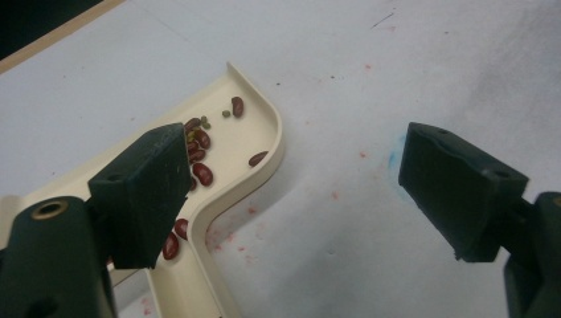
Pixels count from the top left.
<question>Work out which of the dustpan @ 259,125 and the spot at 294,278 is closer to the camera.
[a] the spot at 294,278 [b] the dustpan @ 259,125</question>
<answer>[a]</answer>
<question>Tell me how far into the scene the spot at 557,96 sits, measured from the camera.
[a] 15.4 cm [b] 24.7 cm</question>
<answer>[a]</answer>
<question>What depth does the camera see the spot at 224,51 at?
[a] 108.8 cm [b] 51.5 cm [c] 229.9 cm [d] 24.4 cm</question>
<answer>[d]</answer>
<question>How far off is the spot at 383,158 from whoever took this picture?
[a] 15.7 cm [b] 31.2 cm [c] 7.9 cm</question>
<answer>[a]</answer>
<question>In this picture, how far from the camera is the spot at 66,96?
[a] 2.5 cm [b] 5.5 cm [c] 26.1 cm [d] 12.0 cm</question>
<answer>[c]</answer>
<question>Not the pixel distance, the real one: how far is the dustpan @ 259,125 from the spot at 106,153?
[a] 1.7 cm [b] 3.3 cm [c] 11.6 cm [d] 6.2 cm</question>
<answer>[c]</answer>
